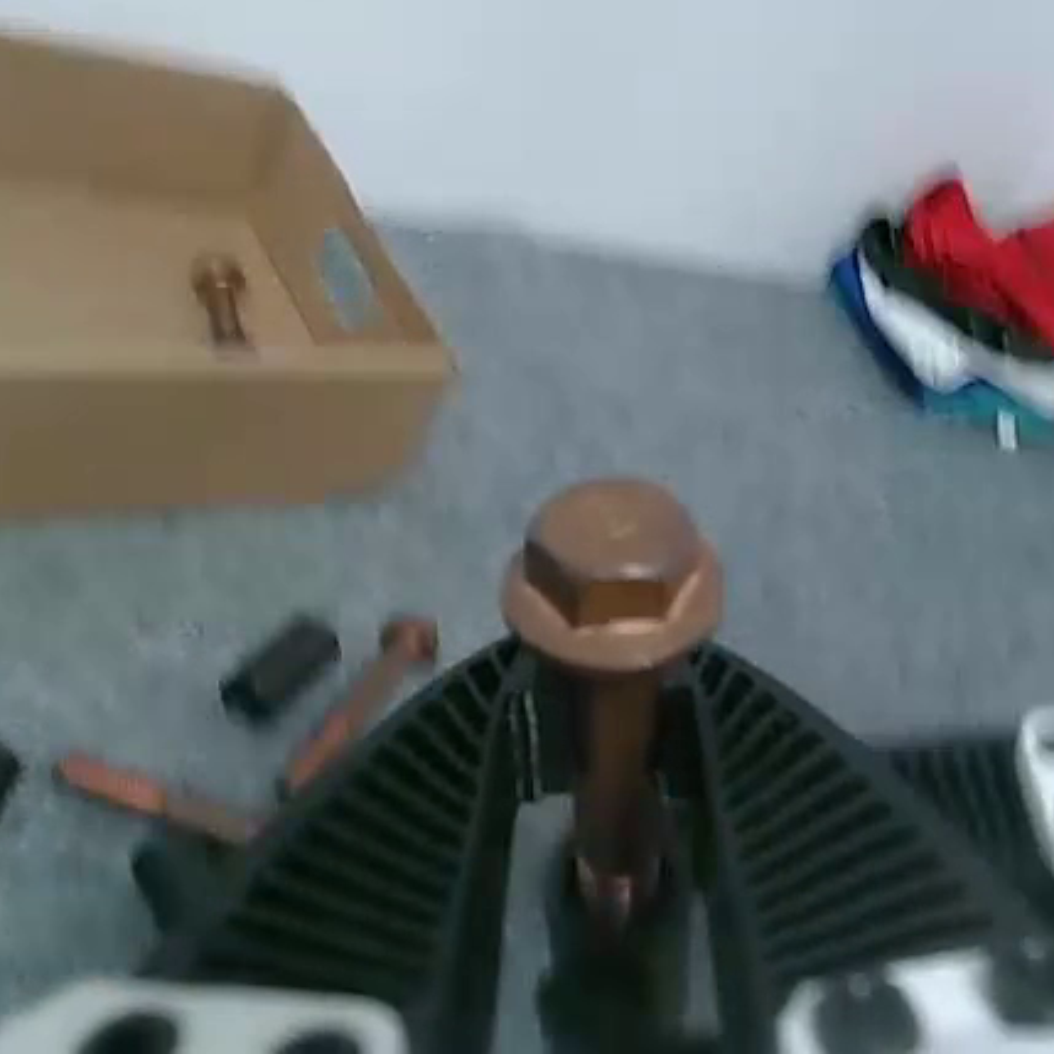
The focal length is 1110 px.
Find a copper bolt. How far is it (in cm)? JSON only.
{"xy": [409, 642], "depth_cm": 35.9}
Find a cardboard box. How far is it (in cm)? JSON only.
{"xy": [92, 170], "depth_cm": 45.4}
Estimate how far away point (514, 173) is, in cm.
58.9
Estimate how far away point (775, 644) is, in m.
0.466
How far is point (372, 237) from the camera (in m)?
0.430
